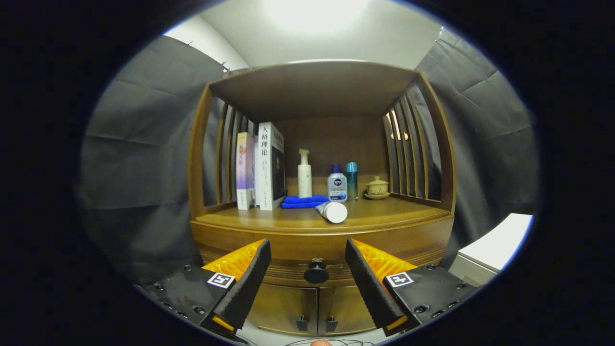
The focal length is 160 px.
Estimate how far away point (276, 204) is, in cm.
42.1
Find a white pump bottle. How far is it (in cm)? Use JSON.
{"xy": [304, 168], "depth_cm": 48.3}
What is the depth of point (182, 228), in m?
0.571
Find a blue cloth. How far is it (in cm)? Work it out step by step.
Position in the image: (317, 198)
Edges: (284, 199), (328, 199)
Span in the image = 328 - 284 = 44 px
Physical span ~ 12.1 cm
Distance = focal length * physical span / span in the image = 160 * 12.1 / 44 = 44.0 cm
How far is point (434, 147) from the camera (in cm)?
86.4
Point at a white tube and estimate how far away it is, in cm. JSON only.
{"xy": [332, 209], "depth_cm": 25.9}
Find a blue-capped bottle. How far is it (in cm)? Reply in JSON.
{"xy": [336, 180], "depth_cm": 47.2}
